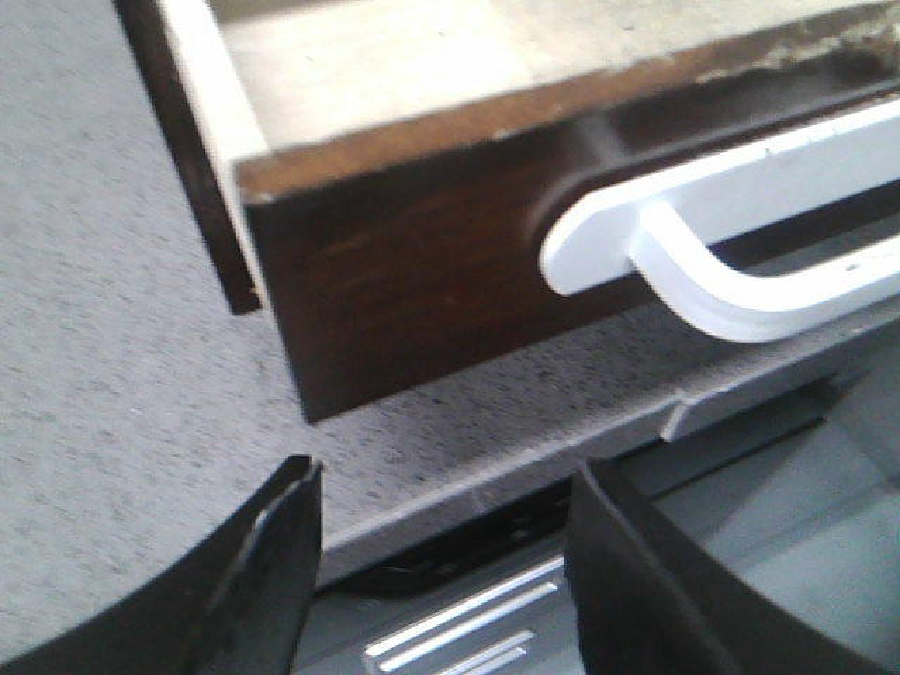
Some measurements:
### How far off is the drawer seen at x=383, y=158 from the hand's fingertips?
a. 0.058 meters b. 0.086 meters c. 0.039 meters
a.

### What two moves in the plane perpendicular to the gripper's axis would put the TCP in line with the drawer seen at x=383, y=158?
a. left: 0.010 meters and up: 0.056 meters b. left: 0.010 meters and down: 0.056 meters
a.

